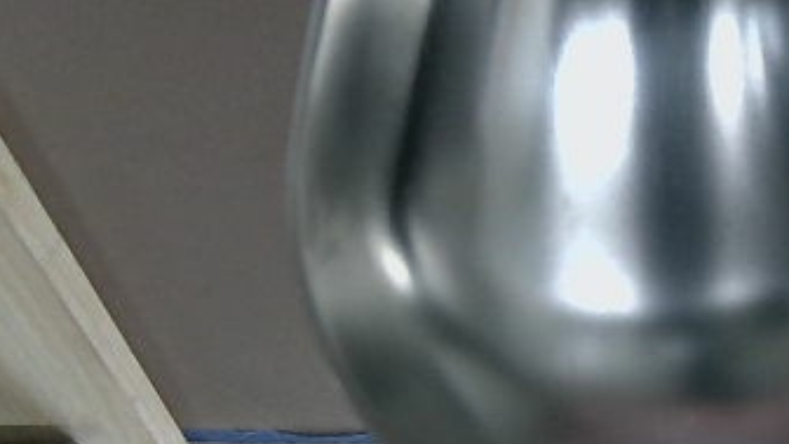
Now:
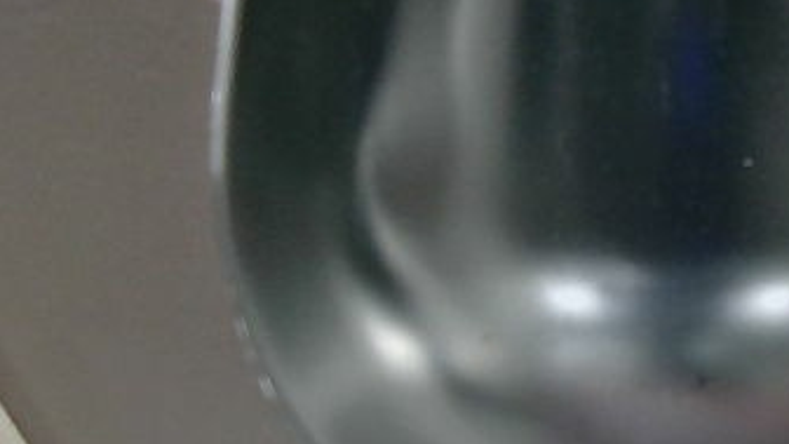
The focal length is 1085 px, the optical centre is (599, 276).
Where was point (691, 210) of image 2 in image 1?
moved
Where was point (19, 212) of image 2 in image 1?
[68, 38]
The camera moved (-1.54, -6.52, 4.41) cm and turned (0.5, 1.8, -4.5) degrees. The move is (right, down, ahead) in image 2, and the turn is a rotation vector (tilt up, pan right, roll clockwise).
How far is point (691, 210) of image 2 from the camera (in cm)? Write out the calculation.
Match in image 1: it moved, so can't triangulate
Depth ≈ 12.3 cm
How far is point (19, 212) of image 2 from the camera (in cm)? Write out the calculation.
Match in image 1: (68, 38)
Lens distortion: small
With the camera's turn undone = (68, 38) rotated by (-0.5, -1.8, 4.5) degrees = (47, 1)
Disparity in y = 1 − 212 = -211 px
Pixels from centre = 1 − 276 = -275 px
Depth = (focal length × move down − pixels from centre × move ahead) ÷ disparity = (1085 × (-6.52) − (-275) × 4.41) ÷ (-211) = (-7074.2 − (-1212.75)) ÷ (-211) = -5861.45 ÷ (-211) = 27.8 cm
